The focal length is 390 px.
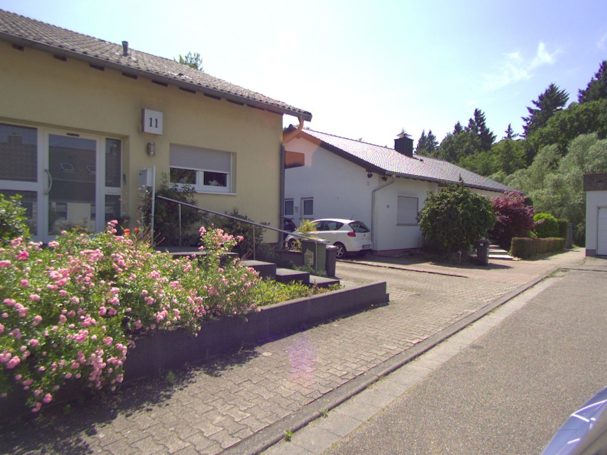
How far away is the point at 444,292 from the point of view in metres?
8.76

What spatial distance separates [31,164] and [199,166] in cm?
322

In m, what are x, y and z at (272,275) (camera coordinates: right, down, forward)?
(-0.51, 0.73, 6.23)

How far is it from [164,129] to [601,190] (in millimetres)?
18998

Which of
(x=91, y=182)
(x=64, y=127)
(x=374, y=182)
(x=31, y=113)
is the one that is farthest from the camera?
(x=374, y=182)

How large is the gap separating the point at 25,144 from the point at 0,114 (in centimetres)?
66

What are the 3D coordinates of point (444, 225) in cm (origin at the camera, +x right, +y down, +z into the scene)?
(541, -8, 1553)

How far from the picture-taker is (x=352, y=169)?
1846 centimetres

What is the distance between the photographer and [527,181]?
6128 cm

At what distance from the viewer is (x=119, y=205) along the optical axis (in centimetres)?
752

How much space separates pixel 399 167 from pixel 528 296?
1010cm

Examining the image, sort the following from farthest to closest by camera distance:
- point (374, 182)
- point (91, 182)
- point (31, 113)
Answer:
point (374, 182)
point (91, 182)
point (31, 113)

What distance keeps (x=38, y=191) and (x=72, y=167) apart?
71 centimetres

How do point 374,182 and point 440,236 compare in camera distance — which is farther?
point 440,236

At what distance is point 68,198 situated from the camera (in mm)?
6841

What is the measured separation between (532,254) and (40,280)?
2130 centimetres

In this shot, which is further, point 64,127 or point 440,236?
point 440,236

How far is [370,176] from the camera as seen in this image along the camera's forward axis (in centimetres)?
1749

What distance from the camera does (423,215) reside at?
1646cm

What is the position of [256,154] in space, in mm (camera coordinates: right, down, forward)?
(-1176, -1724, 9457)

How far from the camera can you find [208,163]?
8.72m

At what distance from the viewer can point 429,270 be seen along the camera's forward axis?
12967 mm
